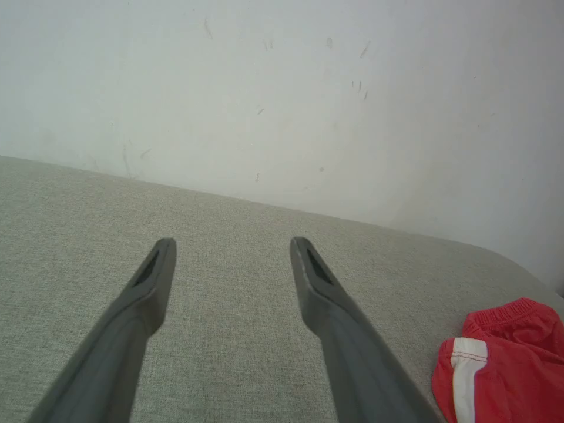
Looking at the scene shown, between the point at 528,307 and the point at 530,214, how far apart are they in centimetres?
59.1

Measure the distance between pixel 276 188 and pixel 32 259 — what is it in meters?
0.459

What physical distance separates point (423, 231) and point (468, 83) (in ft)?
1.102

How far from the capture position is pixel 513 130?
0.648m

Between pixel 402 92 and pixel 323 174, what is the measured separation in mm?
208

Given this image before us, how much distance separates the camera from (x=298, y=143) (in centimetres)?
58.0

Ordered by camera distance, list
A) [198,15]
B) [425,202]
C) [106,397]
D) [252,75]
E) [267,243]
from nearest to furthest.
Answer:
[106,397], [267,243], [198,15], [252,75], [425,202]

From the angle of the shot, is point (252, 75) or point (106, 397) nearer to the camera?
point (106, 397)

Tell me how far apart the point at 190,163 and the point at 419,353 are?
18.56 inches

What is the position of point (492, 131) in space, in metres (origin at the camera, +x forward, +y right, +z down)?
(0.640, 0.429, -0.165)

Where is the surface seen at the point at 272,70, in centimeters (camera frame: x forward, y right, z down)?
(50.1, -1.6, -24.5)

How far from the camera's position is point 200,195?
430mm

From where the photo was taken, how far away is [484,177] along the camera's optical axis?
2.288ft

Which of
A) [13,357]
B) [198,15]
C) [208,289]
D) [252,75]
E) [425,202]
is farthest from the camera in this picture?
[425,202]

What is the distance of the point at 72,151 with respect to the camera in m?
0.506

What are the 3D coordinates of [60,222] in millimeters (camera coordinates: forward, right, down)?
(268, -224, 12)

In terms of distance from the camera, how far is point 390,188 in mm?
672

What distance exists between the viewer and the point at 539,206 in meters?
0.773

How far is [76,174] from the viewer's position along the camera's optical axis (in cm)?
38.1

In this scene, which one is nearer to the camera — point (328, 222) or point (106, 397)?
point (106, 397)

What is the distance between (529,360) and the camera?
24.3 cm

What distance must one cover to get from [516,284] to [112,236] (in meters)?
0.602

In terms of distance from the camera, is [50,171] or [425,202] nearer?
[50,171]
